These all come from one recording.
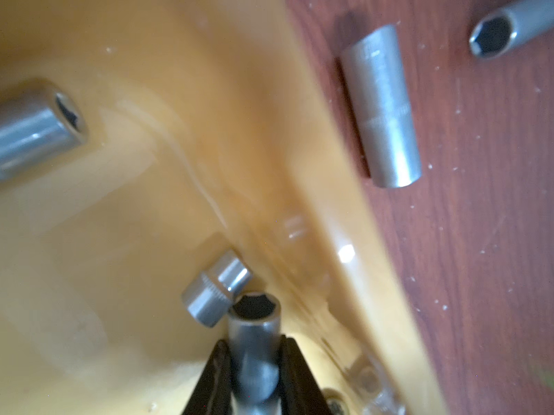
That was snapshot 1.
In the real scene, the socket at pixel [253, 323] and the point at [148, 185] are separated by 0.055 m, point to point.
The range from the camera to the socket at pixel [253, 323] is 0.074 m.
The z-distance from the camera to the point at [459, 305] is 0.135 m.
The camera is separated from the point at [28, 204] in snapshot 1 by 0.066 m.
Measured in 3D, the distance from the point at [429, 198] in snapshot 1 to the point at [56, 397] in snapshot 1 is 0.173 m.
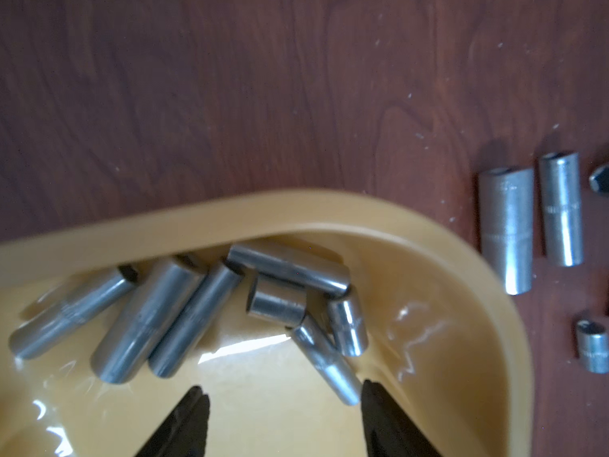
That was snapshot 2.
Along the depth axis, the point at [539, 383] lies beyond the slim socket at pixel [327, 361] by 0.040 m.
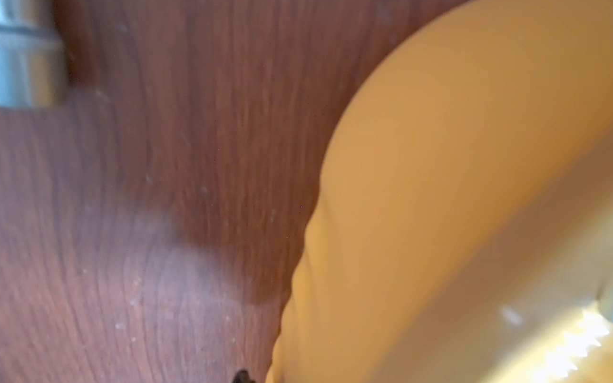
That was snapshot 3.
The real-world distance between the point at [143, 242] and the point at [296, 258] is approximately 0.047 m.
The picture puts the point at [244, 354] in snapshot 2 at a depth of 0.116 m.
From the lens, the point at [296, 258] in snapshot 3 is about 0.104 m away.
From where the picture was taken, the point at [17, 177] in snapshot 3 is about 0.074 m away.
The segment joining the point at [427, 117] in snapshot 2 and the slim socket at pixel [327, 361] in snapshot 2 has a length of 0.103 m.
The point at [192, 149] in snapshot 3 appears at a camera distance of 0.080 m.
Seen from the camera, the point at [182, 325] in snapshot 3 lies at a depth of 0.109 m.
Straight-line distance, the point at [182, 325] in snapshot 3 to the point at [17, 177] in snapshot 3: 0.066 m.
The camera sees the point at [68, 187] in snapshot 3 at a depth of 0.078 m.
